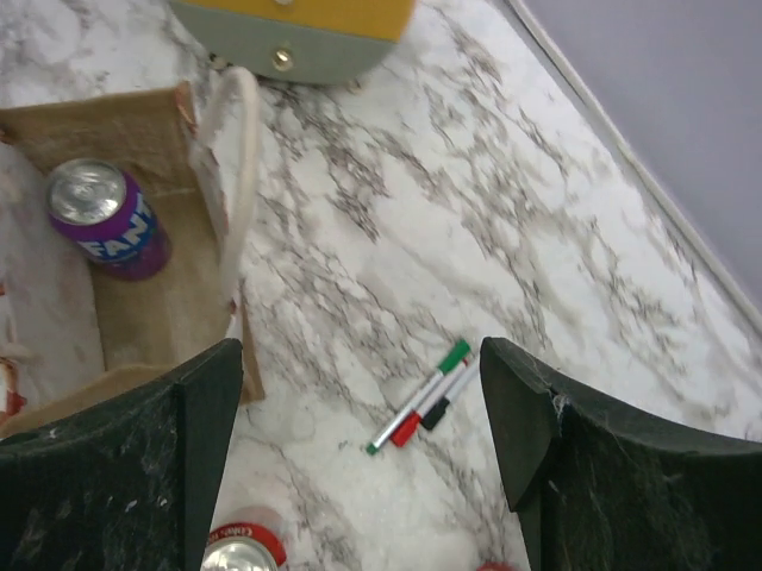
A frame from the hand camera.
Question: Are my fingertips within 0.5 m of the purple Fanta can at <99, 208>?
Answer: Yes

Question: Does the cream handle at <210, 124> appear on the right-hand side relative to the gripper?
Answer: No

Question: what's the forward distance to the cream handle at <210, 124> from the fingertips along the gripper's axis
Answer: 20.4 cm

